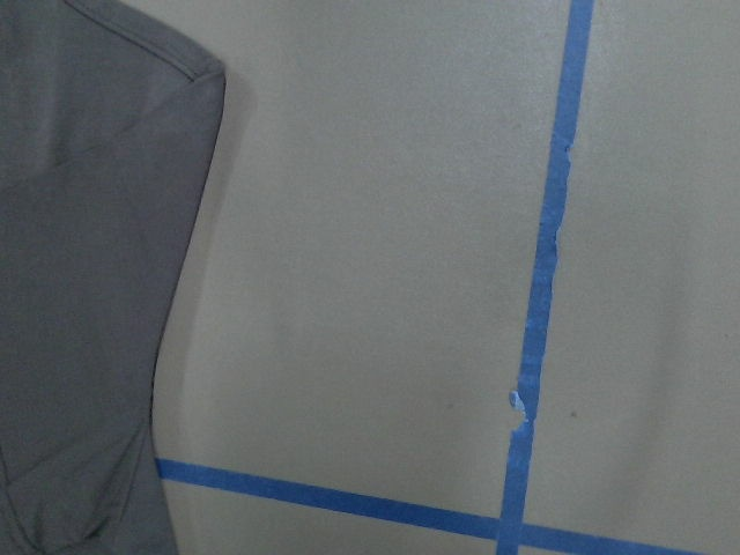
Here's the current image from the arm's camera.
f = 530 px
distance from camera to the surface at (66, 37) ... 10.7 in
camera range to the surface at (414, 149) ... 9.9 in
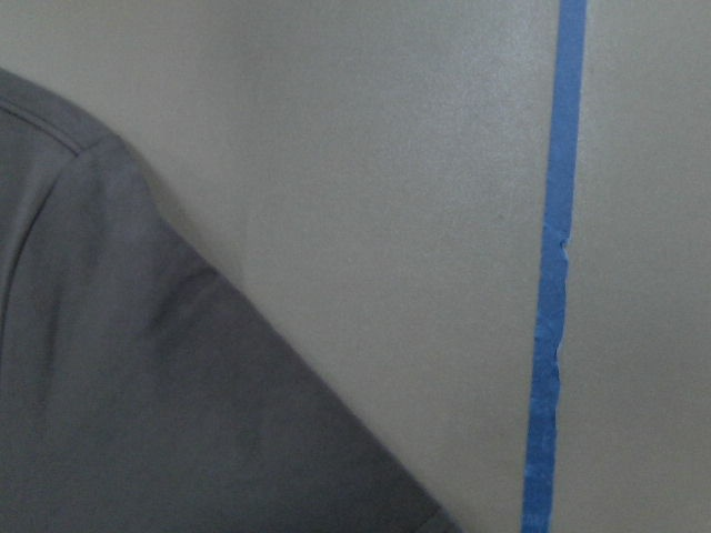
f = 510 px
distance from camera to the surface at (383, 503) ... 7.1 in
camera range to the surface at (117, 282) ... 7.8 in
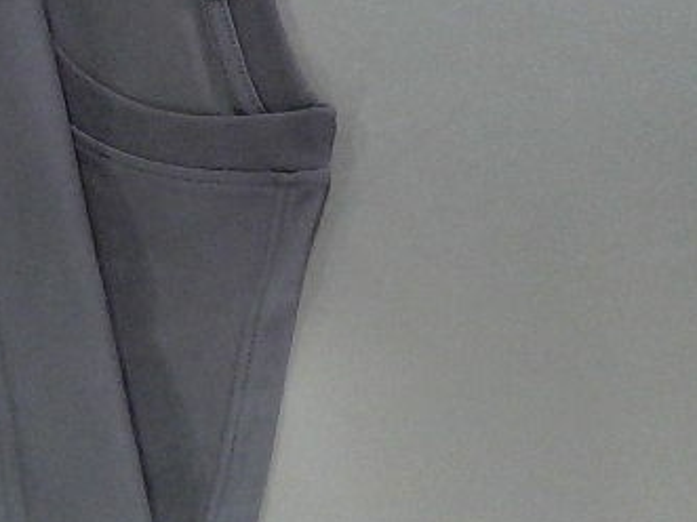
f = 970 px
distance from camera to the surface at (325, 198) ... 11.6 in
camera range to the surface at (542, 329) ... 11.3 in
